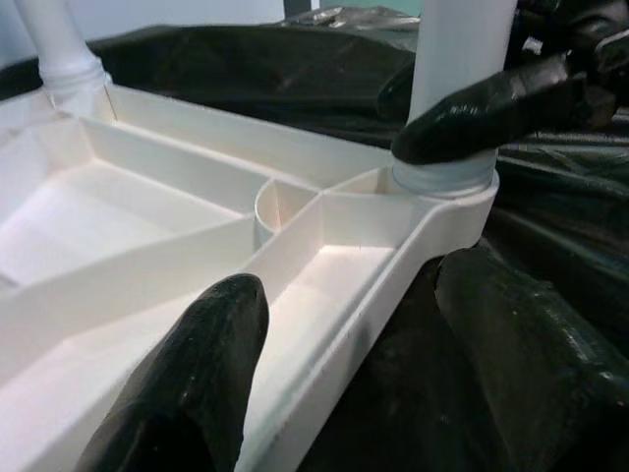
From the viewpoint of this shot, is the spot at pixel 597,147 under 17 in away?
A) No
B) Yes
B) Yes
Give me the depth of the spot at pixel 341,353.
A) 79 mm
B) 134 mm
B) 134 mm
